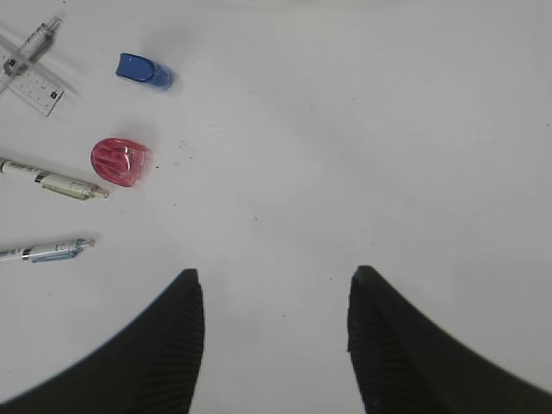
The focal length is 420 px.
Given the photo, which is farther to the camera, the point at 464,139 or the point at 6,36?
the point at 6,36

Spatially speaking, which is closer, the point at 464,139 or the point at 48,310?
the point at 464,139

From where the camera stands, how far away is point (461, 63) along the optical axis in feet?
1.086

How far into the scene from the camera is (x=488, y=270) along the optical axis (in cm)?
33.8

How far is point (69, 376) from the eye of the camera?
70mm

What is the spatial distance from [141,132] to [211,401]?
24.0cm

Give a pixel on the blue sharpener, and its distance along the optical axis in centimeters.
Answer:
(145, 71), 32.3 centimeters

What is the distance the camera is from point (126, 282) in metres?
0.372

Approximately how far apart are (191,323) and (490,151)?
0.303m

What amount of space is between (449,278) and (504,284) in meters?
0.042

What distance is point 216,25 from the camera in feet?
1.151

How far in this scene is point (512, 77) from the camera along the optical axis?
1.075 feet

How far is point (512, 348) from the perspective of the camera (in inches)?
13.33

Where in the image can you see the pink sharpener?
(121, 161)

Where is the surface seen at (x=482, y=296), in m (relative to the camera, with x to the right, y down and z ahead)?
(0.163, 0.083, 0.339)

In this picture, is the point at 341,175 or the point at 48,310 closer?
the point at 341,175

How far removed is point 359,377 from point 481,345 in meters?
0.282

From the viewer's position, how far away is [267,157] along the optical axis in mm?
352

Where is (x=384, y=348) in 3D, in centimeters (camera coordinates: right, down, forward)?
(2.2, 3.2, 8.8)
